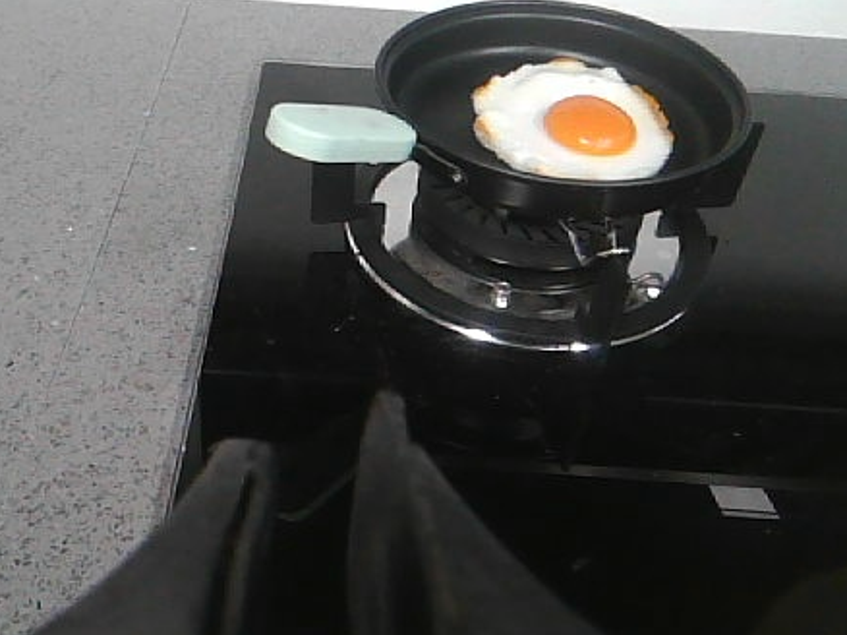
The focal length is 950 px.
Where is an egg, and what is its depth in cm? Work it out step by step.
Location: (563, 119)
Edges: (476, 119), (666, 119)
Apparent size = 666 - 476 = 190 px
True size: about 8.7 cm
Depth = focal length * true size / apparent size = 950 * 8.7 / 190 = 43.5 cm
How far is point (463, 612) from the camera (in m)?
0.081
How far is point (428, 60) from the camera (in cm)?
47.8
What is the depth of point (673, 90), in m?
0.459
